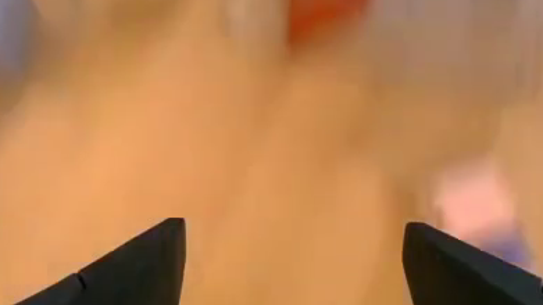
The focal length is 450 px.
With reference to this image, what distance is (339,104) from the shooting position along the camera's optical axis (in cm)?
31.8

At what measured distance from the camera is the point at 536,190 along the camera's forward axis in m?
0.318

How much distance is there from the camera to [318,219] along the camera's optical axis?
11.17 inches

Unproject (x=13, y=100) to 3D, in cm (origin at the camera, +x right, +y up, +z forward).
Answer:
(-16.5, 3.3, 27.9)

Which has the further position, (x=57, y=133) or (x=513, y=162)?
(x=513, y=162)

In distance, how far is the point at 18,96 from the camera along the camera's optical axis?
281 mm

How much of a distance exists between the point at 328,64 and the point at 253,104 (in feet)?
0.216

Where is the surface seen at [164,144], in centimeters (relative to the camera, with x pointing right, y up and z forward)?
(-6.9, 0.5, 28.5)

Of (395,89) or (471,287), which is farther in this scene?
(395,89)

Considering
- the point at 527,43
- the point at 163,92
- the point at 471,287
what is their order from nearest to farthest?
the point at 471,287 → the point at 163,92 → the point at 527,43

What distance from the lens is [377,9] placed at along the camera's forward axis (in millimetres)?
356

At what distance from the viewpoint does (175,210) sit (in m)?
0.271

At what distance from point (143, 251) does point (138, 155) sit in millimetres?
206

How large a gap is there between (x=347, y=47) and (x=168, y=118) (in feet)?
0.468

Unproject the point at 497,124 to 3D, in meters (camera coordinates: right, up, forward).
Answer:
(0.164, 0.021, 0.334)

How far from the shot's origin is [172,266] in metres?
0.093

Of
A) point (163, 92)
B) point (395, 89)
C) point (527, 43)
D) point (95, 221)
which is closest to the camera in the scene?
point (95, 221)

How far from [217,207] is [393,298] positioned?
4.75 inches

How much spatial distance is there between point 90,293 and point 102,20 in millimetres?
286

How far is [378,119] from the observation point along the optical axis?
318 mm

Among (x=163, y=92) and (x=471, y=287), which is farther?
(x=163, y=92)

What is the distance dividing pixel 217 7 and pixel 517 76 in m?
0.235

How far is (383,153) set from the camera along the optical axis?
309mm
